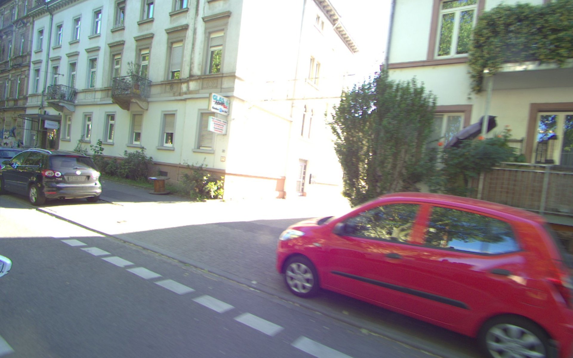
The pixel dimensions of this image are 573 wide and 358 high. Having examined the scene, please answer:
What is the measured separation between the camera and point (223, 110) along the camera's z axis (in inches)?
503

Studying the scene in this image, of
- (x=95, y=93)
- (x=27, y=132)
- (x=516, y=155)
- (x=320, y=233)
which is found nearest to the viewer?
(x=320, y=233)

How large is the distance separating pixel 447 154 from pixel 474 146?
82.6 inches

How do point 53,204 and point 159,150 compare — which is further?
point 159,150

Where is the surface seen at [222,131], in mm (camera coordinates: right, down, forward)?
(-2869, -2354, 12918)

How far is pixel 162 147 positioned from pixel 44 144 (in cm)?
1555

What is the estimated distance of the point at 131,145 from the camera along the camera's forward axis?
17115 mm

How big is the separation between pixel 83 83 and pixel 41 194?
52.6 ft

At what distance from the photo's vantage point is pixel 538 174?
6480 millimetres

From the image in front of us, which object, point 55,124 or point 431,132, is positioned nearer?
point 431,132

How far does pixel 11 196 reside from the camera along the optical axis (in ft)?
32.5

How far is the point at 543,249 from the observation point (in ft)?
9.02

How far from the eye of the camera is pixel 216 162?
44.0 feet

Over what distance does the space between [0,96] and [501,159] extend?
133 ft

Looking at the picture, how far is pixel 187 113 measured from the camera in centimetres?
1458

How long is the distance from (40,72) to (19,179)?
70.0 ft

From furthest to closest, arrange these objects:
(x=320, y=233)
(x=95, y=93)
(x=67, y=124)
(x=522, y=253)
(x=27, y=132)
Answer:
(x=27, y=132) → (x=67, y=124) → (x=95, y=93) → (x=320, y=233) → (x=522, y=253)

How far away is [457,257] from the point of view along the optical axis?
119 inches

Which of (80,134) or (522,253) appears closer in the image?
(522,253)

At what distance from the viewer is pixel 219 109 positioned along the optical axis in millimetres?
12587

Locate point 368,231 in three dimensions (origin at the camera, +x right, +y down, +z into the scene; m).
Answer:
(1.04, 0.56, 3.78)

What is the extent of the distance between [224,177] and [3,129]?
30.5 m

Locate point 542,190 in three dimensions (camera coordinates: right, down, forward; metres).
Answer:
(5.58, 0.08, 6.46)
